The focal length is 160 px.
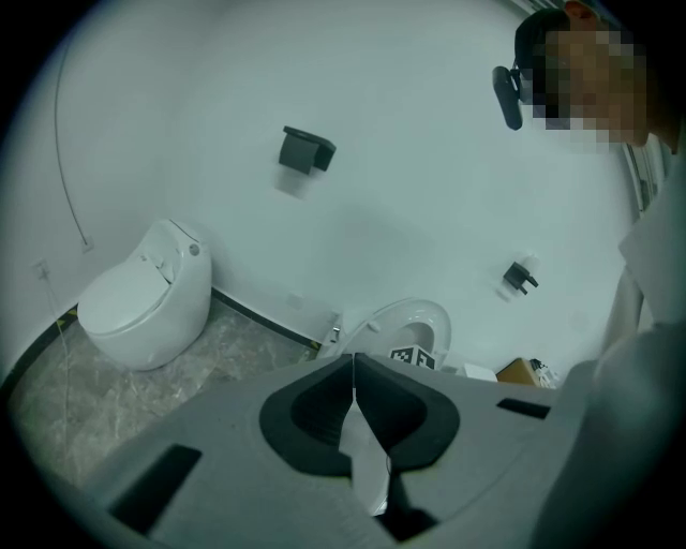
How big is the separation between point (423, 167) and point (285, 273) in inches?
30.75

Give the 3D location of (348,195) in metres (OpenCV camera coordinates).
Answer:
(-0.002, -0.311, 0.599)

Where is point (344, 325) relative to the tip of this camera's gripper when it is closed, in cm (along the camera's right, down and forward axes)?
(-2.4, 11.7, 42.0)

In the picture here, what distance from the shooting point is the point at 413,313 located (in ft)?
1.455

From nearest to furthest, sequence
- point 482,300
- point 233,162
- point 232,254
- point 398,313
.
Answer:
point 398,313 → point 233,162 → point 482,300 → point 232,254

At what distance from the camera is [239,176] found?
1.962 ft

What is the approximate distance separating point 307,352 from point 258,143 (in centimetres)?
118.7

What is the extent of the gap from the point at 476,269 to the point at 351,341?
2.179 feet

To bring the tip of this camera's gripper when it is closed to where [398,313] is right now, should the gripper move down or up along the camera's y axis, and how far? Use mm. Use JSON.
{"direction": "down", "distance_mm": 58}

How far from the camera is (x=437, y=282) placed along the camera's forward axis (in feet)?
2.334

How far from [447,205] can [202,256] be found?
3.401 ft

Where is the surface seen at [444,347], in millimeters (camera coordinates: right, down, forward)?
(310, 240, 461)

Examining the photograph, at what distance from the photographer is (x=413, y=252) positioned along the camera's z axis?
2.184ft

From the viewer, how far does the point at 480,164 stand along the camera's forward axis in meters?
0.461

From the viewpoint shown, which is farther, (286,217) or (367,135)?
(286,217)

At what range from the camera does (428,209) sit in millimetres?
580

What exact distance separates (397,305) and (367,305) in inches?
15.13

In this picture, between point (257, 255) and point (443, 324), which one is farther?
point (257, 255)

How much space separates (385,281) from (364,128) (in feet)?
2.107

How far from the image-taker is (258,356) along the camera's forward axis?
83.2cm

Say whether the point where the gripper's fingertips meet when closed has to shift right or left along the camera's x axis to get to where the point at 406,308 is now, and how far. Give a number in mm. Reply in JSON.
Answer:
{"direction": "right", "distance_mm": 156}

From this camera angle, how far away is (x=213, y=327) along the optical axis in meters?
0.815

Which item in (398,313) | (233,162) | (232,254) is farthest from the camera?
(232,254)

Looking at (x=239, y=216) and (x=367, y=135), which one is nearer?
(x=367, y=135)

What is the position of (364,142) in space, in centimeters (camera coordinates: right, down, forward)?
(5.7, -49.2, 50.0)

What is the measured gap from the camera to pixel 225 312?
0.937m

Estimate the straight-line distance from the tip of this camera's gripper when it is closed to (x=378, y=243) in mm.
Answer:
601
